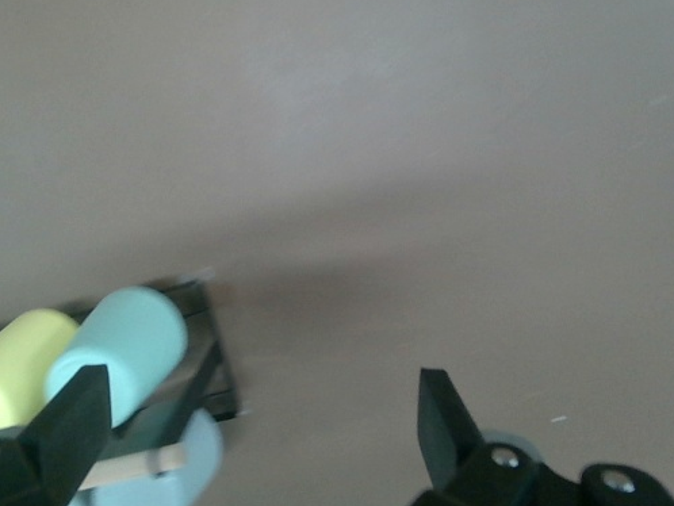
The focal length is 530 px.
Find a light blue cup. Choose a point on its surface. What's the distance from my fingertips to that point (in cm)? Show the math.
Where the fingertips would meet: at (270, 380), depth ≈ 16.4 cm
Light blue cup: at (134, 333), depth ≈ 35.4 cm
Ahead = object depth − fingertip depth = 35.4 − 16.4 = 19.0 cm
Right of the fingertips ≈ -10.5 cm
Down from the fingertips ≈ 3.8 cm
Straight-line distance = √(ahead² + right² + down²) = √(19.0² + (-10.5)² + 3.8²) = 22.0 cm
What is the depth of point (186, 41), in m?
0.46
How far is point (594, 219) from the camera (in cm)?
45.7
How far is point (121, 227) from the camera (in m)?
0.48
